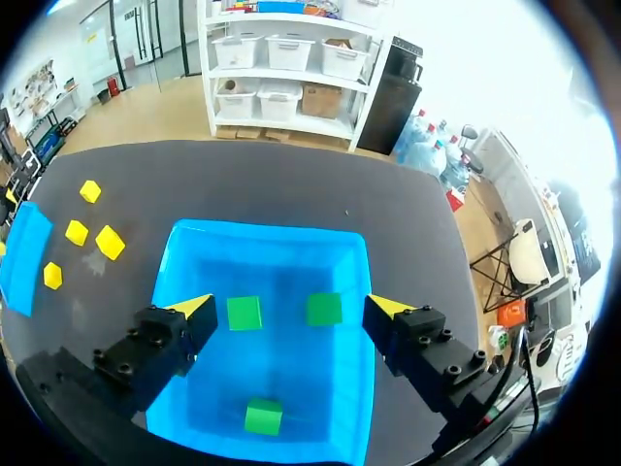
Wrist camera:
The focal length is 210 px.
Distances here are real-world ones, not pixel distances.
Now find how far the spot at (412, 154) is from the spot at (196, 330).

approx. 147.5 centimeters

Is the spot at (412, 154) more in the foreground than the spot at (298, 330)? True or false?

false

Compared with the spot at (318, 94), is the spot at (196, 330) farther from the camera? True or false?

false

For this photo, is the spot at (268, 84) or the spot at (206, 116) closer to the camera?

the spot at (268, 84)

